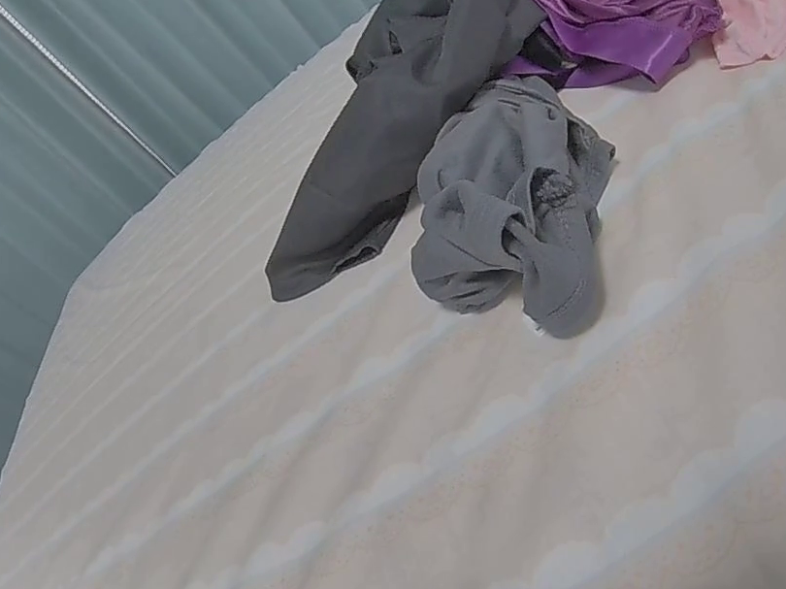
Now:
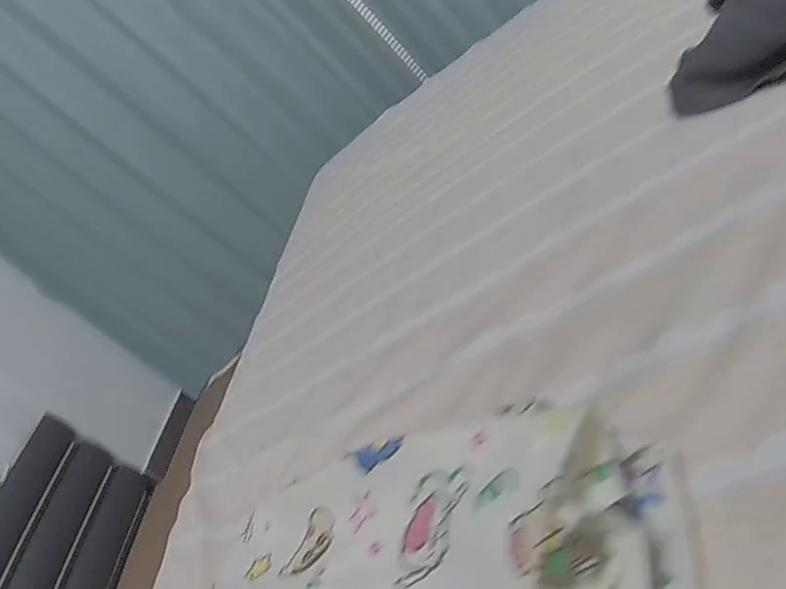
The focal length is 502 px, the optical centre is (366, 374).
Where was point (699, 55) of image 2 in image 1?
[286, 238]
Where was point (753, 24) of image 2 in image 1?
[326, 205]
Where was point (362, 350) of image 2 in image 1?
[45, 541]
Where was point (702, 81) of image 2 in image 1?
[291, 264]
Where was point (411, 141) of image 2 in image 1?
[131, 269]
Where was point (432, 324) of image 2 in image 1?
[83, 525]
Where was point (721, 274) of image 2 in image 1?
[238, 522]
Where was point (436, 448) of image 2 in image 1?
out of view
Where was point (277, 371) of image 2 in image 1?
[3, 543]
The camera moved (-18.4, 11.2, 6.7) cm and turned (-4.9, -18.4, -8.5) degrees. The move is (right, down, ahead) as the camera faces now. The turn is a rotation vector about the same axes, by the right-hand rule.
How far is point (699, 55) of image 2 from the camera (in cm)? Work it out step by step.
In image 1: (286, 238)
Lens distortion: too large to triangulate
Depth by eye ≈ 30.8 cm
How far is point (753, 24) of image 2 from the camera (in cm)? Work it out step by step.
In image 1: (326, 205)
Lens distortion: too large to triangulate
Depth by eye ≈ 26.7 cm
